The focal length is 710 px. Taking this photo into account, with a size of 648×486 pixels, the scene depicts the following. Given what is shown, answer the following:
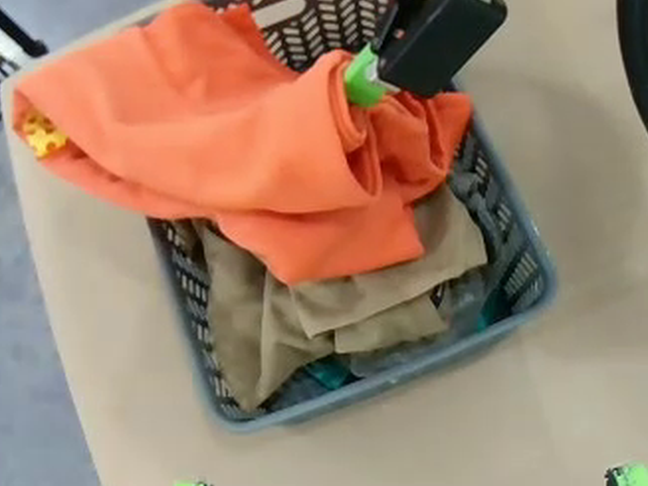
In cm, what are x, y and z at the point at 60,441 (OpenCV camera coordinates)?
(-57.4, 42.2, 143.7)

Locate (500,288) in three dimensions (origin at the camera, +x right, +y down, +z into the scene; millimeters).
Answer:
(128, 33, 507)

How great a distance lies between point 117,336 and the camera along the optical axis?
569 millimetres

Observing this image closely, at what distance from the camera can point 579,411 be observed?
1.646ft

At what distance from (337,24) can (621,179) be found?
0.266 m

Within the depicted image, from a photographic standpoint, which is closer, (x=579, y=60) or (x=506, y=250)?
(x=506, y=250)

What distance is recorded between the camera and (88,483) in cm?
140.2

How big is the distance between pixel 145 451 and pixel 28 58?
151.3cm

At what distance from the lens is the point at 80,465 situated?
1.416 metres

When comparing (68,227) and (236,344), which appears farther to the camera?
(68,227)

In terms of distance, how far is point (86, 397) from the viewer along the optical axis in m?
0.558

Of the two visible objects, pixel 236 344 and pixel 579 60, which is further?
pixel 579 60

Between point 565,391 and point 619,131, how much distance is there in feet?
0.732

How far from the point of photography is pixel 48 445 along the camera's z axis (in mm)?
1438

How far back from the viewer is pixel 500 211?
1.510 ft

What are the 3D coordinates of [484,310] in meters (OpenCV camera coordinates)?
(0.119, 0.050, 0.519)

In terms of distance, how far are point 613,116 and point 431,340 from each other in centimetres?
25.2

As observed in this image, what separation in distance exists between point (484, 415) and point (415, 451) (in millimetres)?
58

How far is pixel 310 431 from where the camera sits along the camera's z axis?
1.727 ft

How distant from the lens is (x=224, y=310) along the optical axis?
471 millimetres

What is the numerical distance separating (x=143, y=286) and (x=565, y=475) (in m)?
0.365
